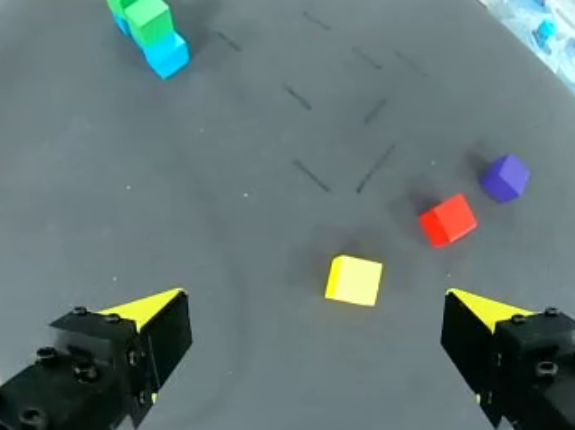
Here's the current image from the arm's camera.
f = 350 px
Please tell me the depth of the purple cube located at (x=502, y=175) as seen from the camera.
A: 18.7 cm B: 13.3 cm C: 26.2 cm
C
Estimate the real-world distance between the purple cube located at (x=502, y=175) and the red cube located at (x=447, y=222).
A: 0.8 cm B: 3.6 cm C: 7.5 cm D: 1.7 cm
C
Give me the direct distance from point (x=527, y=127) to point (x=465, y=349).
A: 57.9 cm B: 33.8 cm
B
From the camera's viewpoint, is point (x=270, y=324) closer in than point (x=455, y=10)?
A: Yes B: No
A
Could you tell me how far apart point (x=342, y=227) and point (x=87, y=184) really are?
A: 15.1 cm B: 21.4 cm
B
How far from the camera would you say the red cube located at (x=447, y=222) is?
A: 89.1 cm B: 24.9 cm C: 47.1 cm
B
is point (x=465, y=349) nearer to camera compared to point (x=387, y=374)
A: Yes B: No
A
